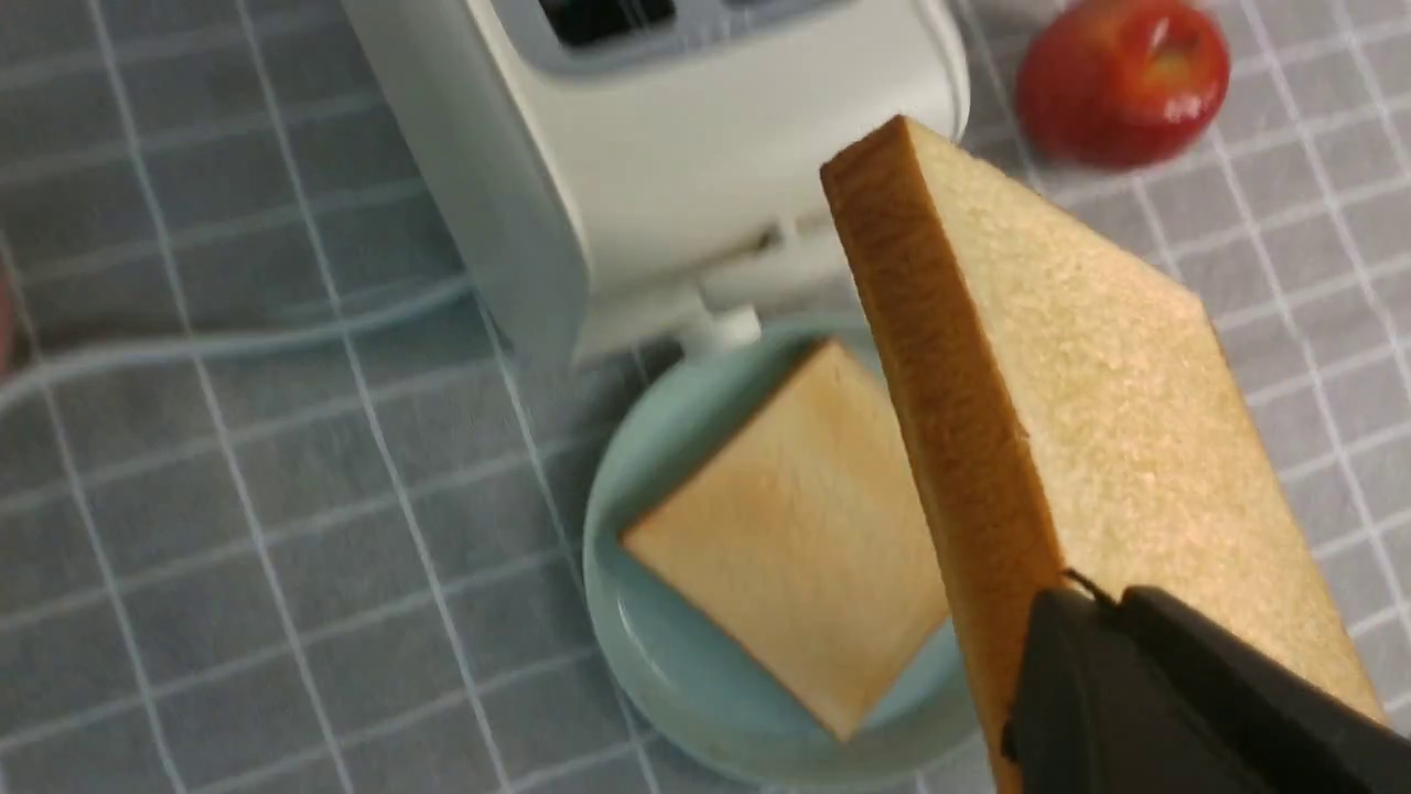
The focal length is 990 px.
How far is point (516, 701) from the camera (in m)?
0.359
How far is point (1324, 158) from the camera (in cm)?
50.9
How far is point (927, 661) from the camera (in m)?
0.403
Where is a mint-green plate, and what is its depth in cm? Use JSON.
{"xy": [660, 673], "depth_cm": 37.7}
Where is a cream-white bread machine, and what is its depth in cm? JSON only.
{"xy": [660, 165], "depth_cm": 23.4}
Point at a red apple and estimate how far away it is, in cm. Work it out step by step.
Pixel: (1122, 81)
Opposite edges: (1015, 85), (1228, 85)
Size in the image = 1228 - 1015 = 213 px
True size ≈ 8.1 cm
Distance = focal length × true size / size in the image = 990 × 8.1 / 213 = 37.6 cm
